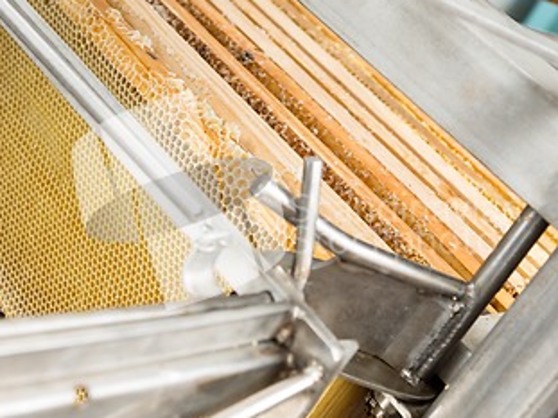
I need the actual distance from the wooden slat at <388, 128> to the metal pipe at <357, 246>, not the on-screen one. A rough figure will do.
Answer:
It comes to 353 mm.
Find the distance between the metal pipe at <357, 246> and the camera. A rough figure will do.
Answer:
834 mm.
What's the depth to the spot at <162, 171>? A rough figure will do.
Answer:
About 897 mm from the camera.
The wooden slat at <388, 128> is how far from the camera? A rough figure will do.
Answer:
I'd estimate 1173 mm.
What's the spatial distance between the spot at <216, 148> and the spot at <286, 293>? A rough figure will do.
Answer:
My estimate is 236 mm.
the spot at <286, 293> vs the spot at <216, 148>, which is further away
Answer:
the spot at <216, 148>
